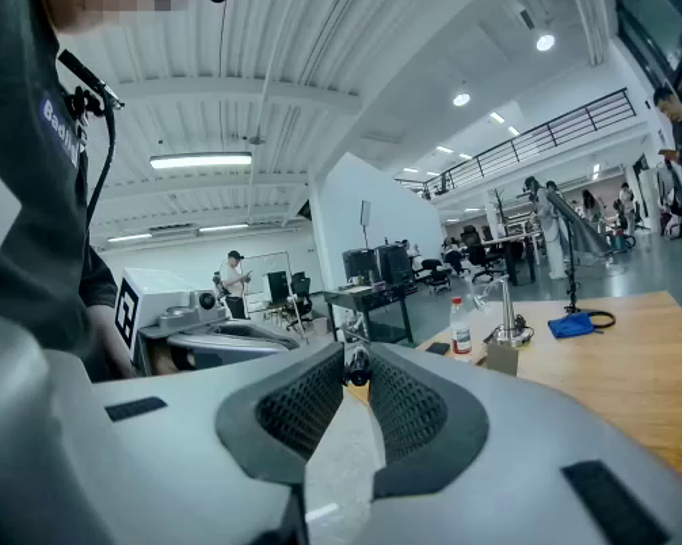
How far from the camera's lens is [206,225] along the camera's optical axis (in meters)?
4.100

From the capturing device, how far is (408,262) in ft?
13.217

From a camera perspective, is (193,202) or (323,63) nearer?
(323,63)

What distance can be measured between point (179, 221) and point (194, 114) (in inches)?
122.16

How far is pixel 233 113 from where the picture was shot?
1648 millimetres

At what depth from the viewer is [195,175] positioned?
2.625m

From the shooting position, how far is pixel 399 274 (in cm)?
391.1

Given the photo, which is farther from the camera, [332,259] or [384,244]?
[384,244]

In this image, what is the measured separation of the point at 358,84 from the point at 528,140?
497.4 cm

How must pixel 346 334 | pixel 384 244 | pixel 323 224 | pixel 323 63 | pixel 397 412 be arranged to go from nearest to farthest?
pixel 397 412 < pixel 323 63 < pixel 346 334 < pixel 323 224 < pixel 384 244

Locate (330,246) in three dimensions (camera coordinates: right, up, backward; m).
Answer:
(-0.185, 0.438, -3.392)

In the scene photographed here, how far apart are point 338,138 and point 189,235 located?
3865 mm

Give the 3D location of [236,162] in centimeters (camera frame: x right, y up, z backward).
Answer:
(-122.9, 123.5, -204.3)

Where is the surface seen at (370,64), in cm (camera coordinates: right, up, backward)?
(23.2, 189.4, -131.1)

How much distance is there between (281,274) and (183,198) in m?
2.444

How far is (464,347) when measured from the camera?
60.2cm

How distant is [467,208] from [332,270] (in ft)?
13.380

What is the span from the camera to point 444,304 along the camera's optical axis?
120.54 inches

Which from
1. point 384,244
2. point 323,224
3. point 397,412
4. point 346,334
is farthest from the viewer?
point 384,244

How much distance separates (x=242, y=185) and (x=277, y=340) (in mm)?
3512

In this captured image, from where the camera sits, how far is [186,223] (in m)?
3.874

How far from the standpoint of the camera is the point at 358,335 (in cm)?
234.6

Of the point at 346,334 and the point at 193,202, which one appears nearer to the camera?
the point at 346,334
